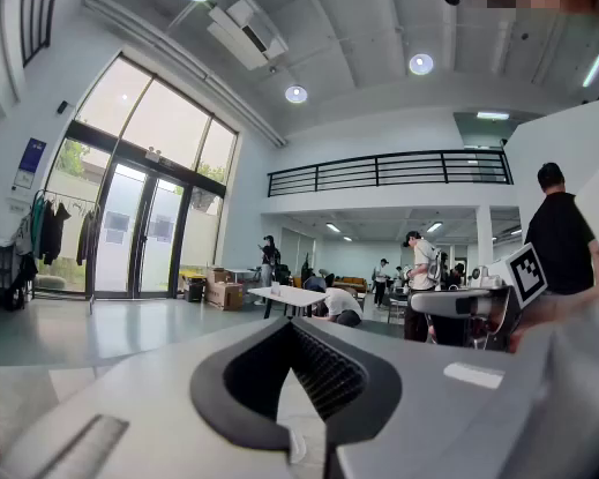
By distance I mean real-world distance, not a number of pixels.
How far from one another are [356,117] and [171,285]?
6084mm

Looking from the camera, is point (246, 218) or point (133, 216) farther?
point (246, 218)

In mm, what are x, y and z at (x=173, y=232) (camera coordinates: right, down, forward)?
(-2519, -119, 2995)

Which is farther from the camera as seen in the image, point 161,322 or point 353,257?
point 353,257

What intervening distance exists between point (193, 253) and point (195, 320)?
5.364 ft

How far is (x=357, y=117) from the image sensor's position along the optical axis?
403.5 centimetres

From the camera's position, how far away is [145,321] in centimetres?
176.1

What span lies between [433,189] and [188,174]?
511.6cm

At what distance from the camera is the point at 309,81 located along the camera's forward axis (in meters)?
3.71

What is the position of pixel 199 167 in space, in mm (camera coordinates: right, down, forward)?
(-2275, -1627, 3400)

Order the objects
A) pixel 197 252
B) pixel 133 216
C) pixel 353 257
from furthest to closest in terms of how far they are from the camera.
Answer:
pixel 353 257, pixel 197 252, pixel 133 216

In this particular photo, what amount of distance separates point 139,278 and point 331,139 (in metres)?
5.55

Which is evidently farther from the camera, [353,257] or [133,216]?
[353,257]

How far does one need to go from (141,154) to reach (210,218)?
202.8cm

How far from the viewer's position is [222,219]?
397.4 cm

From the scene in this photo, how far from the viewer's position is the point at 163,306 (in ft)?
8.03

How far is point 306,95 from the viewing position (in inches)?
137.13

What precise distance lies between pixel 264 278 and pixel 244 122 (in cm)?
418.9

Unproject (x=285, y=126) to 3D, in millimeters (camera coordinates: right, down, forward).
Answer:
(-416, -3718, 5048)

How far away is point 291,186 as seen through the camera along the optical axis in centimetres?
474.3

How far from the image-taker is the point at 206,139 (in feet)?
11.25

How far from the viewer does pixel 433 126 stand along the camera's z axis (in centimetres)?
312.8

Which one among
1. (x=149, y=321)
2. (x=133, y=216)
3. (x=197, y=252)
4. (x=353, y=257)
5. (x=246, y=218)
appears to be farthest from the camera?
(x=353, y=257)
